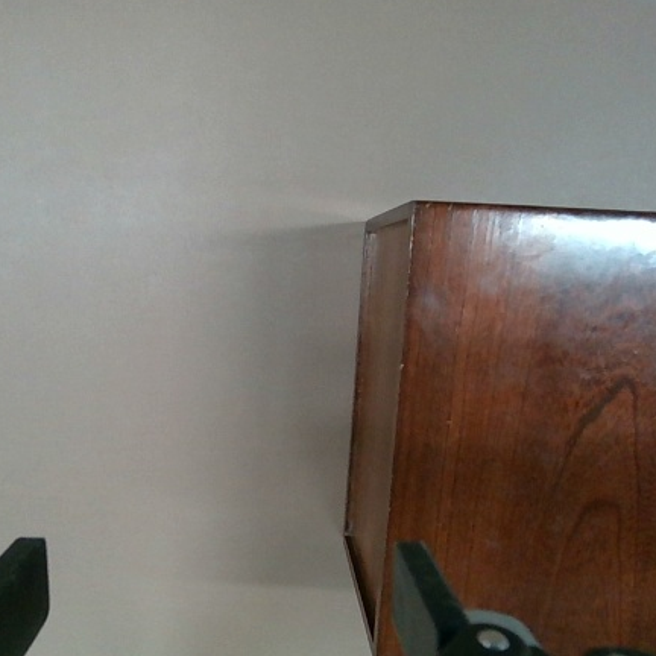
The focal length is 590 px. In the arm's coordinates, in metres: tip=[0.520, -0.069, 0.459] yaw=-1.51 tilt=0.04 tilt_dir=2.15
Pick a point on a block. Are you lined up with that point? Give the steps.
Block: at (547, 397)
Going straight down, the gripper lands at: (262, 361)
Gap right in the image ~ 0.204 m
Gap up in the image ~ 0.001 m
Image right, in the arm's axes = (cos(yaw), sin(yaw)) = (cos(-1.51), sin(-1.51)) = (0.061, -0.998)
Image up, in the arm's axes = (-sin(yaw), cos(yaw)) = (0.998, 0.061)
Move = gap right * image right + gap up * image up = 0.204 * (0.061, -0.998) + 0.001 * (0.998, 0.061) = (0.013, -0.204) m
Target = tip + move = (0.520, -0.069) + (0.013, -0.204) = (0.533, -0.273) m
Distance to move = sqrt(0.013**2 + (-0.204)**2) = 0.204 m
Lined up (within 0.02 m)? 0.204 >= 0.02, so no
